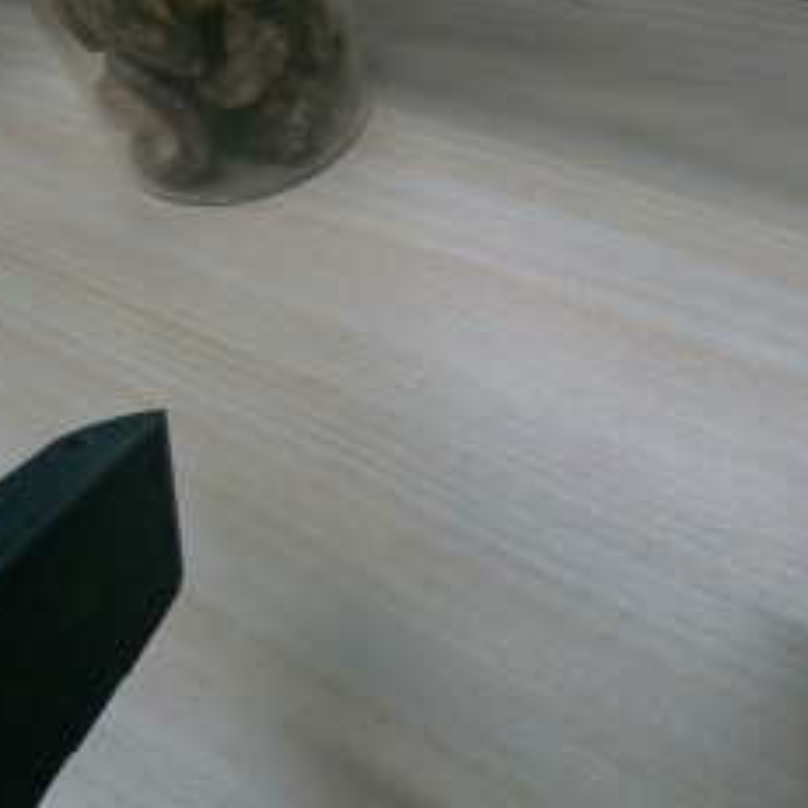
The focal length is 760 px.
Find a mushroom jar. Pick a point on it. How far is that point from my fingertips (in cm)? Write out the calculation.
Where the fingertips would meet: at (523, 431), depth ≈ 11.2 cm
Mushroom jar: at (211, 54), depth ≈ 15.2 cm
Forward = object depth − fingertip depth = 15.2 − 11.2 = 4.0 cm
Right of the fingertips ≈ -6.0 cm
Down from the fingertips ≈ -7.4 cm
Total distance = √(forward² + right² + down²) = √(4.0² + (-6.0)² + (-7.4)²) = 10.3 cm
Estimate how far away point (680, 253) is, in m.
0.154
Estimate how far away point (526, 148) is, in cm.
17.8
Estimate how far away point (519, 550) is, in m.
0.119
